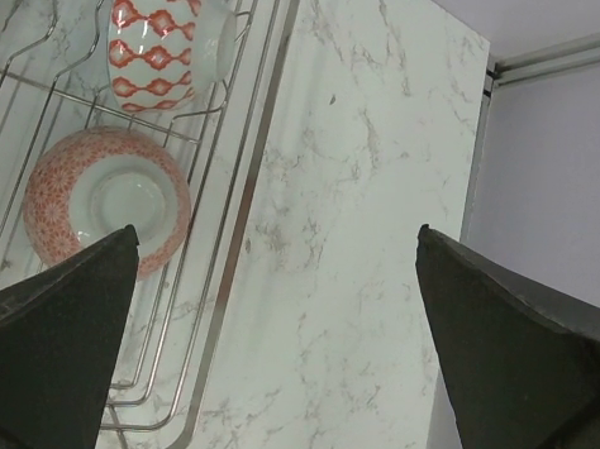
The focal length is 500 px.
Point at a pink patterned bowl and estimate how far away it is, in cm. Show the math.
Location: (108, 178)
Opposite edges: (25, 189), (189, 209)
Size in pixels = sqrt((189 - 25)^2 + (209 - 189)^2) = 165 px
Actual size ≈ 10.6 cm
Distance = focal length * actual size / size in pixels = 500 * 10.6 / 165 = 32.1 cm
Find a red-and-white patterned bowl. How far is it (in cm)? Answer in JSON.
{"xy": [172, 27], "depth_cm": 29.2}
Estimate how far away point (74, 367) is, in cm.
10.4
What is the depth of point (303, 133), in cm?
48.6
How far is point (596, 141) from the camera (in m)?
0.564
